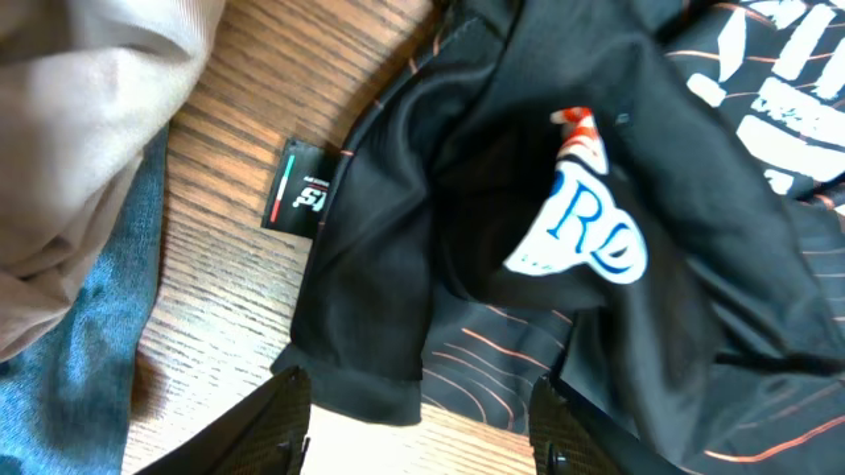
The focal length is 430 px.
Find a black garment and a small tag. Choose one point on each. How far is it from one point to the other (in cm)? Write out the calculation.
Black garment: at (465, 189), depth ≈ 13.3 cm
Small tag: at (297, 197), depth ≈ 14.3 cm
Offset across the image ≈ 5.5 cm
Depth offset = 14.3 - 13.3 = 1.0 cm
Total distance = √(offset across the image² + depth offset²) = √(5.5² + 1.0²) = 5.6 cm
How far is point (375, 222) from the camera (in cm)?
12.8
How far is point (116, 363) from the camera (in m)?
0.142
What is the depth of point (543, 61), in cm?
12.8
